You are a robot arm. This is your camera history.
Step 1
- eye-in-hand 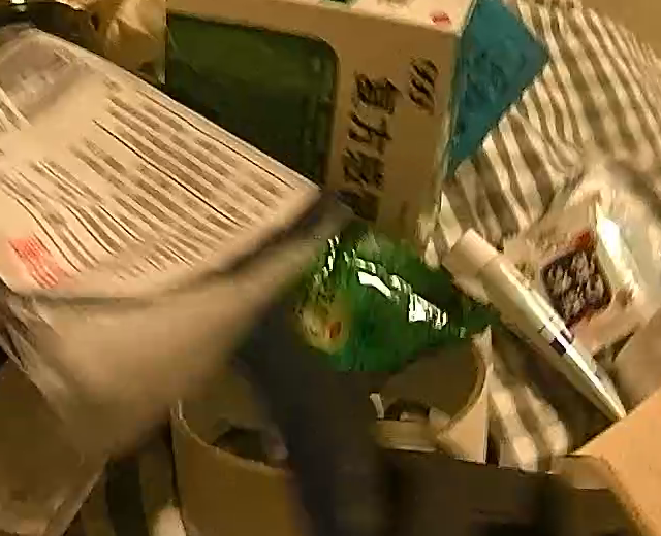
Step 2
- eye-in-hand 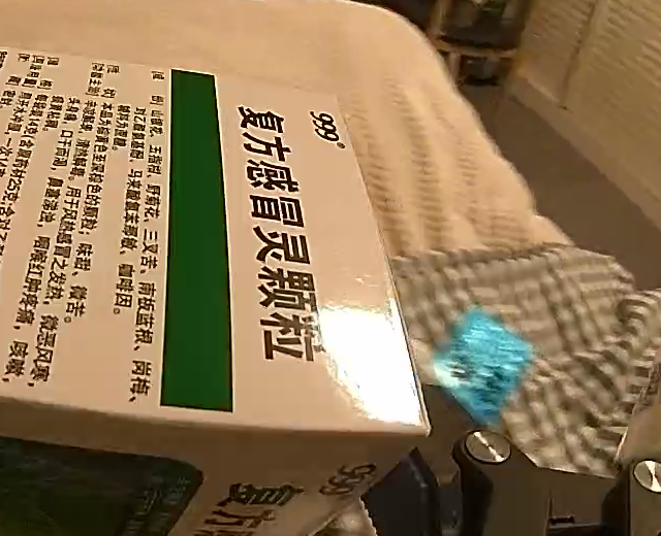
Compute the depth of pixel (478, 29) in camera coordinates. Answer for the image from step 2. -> roughly 202.7 cm
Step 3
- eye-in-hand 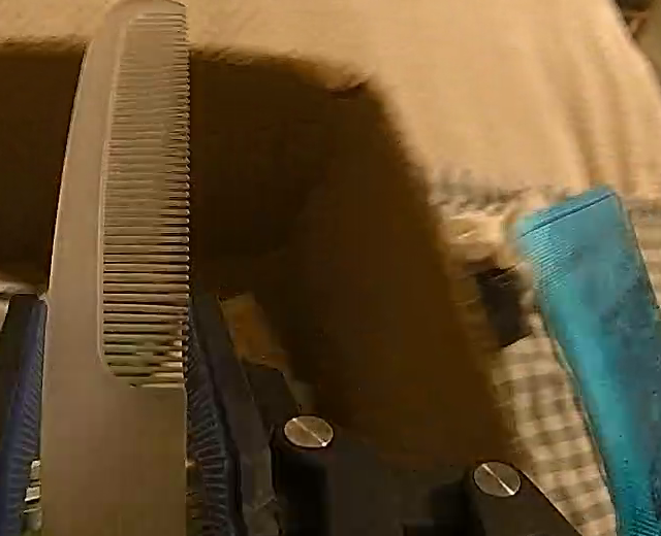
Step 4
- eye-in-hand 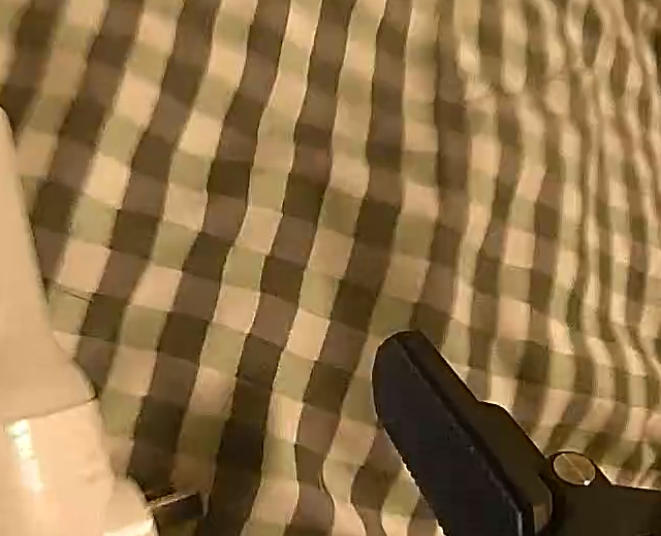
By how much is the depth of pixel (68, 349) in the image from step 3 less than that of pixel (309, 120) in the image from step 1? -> 4.2 cm
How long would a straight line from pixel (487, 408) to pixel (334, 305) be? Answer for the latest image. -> roughly 6.0 cm
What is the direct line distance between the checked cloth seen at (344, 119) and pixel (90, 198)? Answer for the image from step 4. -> roughly 7.1 cm
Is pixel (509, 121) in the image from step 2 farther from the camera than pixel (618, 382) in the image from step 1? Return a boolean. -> true
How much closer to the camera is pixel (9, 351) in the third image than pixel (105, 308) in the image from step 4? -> 3.2 cm
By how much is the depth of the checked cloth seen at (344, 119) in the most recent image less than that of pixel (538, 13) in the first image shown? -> 20.4 cm
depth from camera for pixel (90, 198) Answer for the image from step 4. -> roughly 12.7 cm
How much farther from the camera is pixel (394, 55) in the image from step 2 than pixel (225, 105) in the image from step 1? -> 60.4 cm
